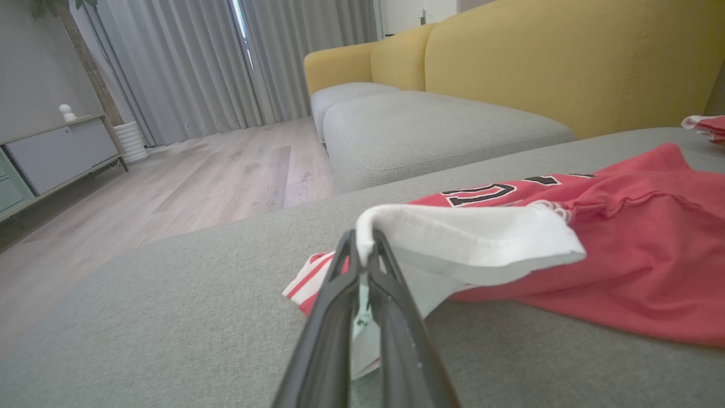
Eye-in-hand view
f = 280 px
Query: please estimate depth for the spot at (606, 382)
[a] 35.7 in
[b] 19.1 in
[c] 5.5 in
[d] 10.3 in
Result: [c] 5.5 in
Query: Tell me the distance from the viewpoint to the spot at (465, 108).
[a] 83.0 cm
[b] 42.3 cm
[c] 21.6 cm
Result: [a] 83.0 cm
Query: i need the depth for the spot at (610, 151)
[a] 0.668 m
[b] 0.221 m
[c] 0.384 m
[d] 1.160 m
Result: [c] 0.384 m
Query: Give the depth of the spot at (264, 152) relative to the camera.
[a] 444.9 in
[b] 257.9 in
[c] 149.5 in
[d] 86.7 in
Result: [d] 86.7 in
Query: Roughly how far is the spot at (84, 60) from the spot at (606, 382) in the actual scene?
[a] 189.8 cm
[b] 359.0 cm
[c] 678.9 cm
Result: [b] 359.0 cm
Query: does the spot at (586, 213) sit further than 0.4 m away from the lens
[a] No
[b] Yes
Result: [a] No
